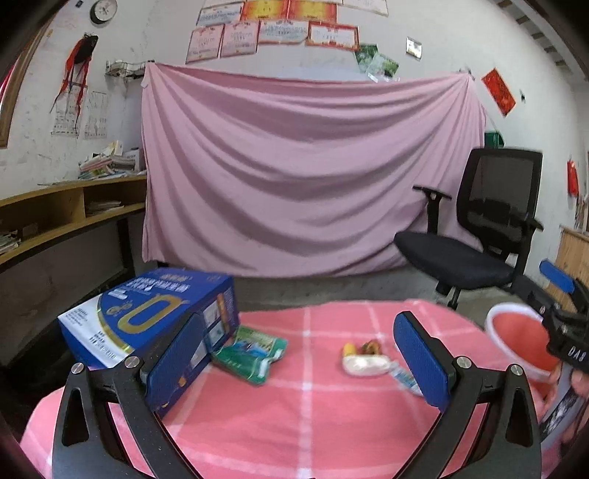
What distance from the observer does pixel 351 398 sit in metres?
0.180

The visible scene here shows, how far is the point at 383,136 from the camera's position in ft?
3.056

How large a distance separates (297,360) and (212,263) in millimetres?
895

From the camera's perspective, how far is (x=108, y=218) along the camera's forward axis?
66.1 cm

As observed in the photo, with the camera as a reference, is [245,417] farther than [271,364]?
No

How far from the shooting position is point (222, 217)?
3.284ft

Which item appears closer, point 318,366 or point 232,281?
point 318,366

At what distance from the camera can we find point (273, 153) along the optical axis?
3.087 feet

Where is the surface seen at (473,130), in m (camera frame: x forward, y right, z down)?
(0.864, 1.025, -0.683)

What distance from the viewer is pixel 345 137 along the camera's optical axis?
94.4 centimetres

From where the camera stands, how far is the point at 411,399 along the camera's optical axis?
0.169m

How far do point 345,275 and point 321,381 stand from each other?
917mm

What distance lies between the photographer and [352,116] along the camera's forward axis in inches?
35.29

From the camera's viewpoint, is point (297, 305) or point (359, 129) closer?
point (359, 129)

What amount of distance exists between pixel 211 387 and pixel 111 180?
88.4 centimetres

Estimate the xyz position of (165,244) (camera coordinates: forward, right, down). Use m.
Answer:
(0.976, -0.636, -0.022)

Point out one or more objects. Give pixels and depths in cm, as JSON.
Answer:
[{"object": "blue box", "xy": [147, 313], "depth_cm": 16.7}, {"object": "green packet", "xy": [254, 350], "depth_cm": 23.8}, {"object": "white wrapper", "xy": [364, 365], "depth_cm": 21.7}, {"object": "desk", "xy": [313, 413], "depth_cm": 16.2}]

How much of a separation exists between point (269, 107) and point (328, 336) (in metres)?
0.973
